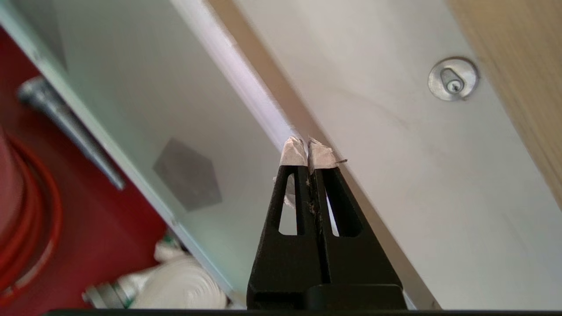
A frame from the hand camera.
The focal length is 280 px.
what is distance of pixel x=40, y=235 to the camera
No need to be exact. Roughly 0.56m from the viewpoint.
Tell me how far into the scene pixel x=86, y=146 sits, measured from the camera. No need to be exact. Its depth is about 0.63m.
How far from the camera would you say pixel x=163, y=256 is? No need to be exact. It's 0.70m away.
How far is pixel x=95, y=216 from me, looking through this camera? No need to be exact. Roughly 0.68m from the viewpoint.
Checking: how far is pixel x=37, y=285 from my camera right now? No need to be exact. It's roughly 0.59m from the lens.
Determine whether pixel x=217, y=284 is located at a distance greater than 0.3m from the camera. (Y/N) Y
